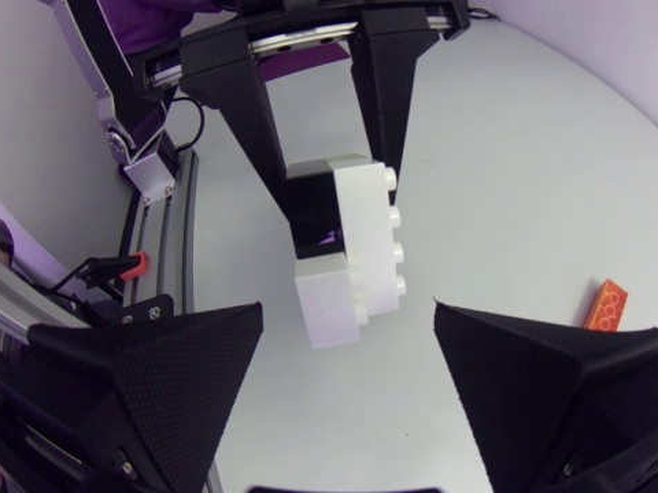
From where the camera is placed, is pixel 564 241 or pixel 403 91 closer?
pixel 403 91

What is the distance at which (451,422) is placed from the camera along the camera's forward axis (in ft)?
0.683

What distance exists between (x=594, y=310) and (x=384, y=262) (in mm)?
243

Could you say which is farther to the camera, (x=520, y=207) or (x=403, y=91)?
(x=520, y=207)

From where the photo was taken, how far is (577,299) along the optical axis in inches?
9.09

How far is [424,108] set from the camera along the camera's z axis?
0.433 m

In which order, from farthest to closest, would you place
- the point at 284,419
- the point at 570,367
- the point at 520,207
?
the point at 520,207, the point at 284,419, the point at 570,367

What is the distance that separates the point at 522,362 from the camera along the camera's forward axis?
58 millimetres

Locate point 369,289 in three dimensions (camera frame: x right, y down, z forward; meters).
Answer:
(0.016, 0.018, 0.126)

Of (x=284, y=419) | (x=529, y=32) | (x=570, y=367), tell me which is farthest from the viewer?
(x=529, y=32)

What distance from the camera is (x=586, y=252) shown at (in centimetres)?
25.3

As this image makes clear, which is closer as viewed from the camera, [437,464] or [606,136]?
[437,464]

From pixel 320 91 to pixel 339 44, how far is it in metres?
0.249

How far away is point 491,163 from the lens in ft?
1.137

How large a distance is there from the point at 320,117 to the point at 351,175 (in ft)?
1.319

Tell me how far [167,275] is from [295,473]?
0.228 metres

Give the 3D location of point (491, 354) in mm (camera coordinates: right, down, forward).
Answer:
(43, 30, 72)

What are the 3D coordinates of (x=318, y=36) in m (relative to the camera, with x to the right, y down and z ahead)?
(-0.006, -0.091, 0.114)

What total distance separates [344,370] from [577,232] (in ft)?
0.952

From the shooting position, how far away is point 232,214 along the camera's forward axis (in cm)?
38.2

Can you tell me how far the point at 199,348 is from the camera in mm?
73

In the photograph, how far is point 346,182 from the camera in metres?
0.110

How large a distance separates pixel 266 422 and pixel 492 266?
0.836ft
